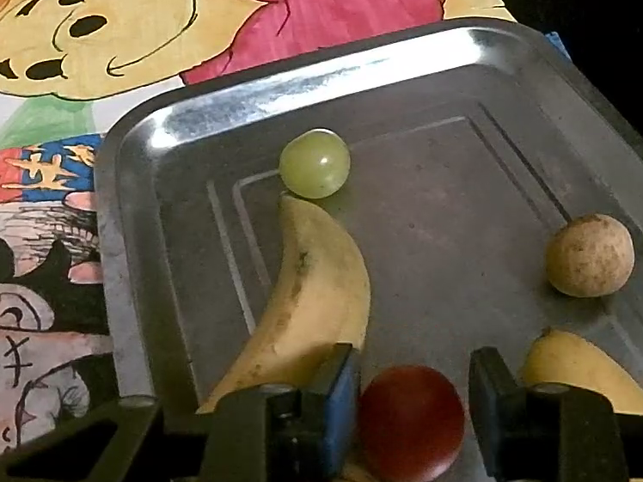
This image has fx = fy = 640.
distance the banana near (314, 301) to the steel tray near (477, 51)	16.4 centimeters
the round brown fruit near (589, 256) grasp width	2.9 centimeters
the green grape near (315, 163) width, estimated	2.7 centimeters
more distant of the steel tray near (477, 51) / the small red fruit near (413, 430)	the steel tray
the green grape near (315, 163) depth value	22.6 centimeters
